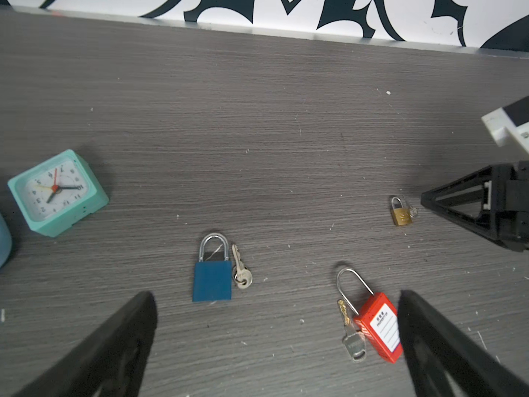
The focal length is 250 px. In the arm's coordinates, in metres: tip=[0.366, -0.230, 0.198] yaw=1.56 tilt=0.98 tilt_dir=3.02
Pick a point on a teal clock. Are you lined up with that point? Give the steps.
Teal clock: pixel (57, 193)
Spot straight below the gripper: (240, 312)
Offset right in the image ≈ -0.188 m
Offset up in the image ≈ 0.096 m
Image right, in the arm's axes = (cos(yaw), sin(yaw)) = (cos(1.56), sin(1.56)) = (0.011, 1.000)
Image up, in the arm's axes = (-sin(yaw), cos(yaw)) = (-1.000, 0.011)
Move = offset right × image right + offset up × image up = -0.188 × (0.011, 1.000) + 0.096 × (-1.000, 0.011) = (-0.098, -0.187) m
Target = tip + move = (0.366, -0.230) + (-0.098, -0.187) = (0.268, -0.417) m
Length of the move = √((-0.098)² + (-0.187)²) = 0.211 m
Lined up (within 0.02 m)? 0.211 ≥ 0.02, so no
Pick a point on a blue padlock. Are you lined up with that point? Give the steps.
Blue padlock: pixel (213, 280)
Spot straight below the gripper: (240, 312)
Offset right in the image ≈ -0.030 m
Offset up in the image ≈ 0.026 m
Image right, in the arm's axes = (cos(yaw), sin(yaw)) = (cos(1.56), sin(1.56)) = (0.011, 1.000)
Image up, in the arm's axes = (-sin(yaw), cos(yaw)) = (-1.000, 0.011)
Move = offset right × image right + offset up × image up = -0.030 × (0.011, 1.000) + 0.026 × (-1.000, 0.011) = (-0.026, -0.030) m
Target = tip + move = (0.366, -0.230) + (-0.026, -0.030) = (0.340, -0.260) m
Length of the move = √((-0.026)² + (-0.030)²) = 0.040 m
Lined up (within 0.02 m)? 0.040 ≥ 0.02, so no
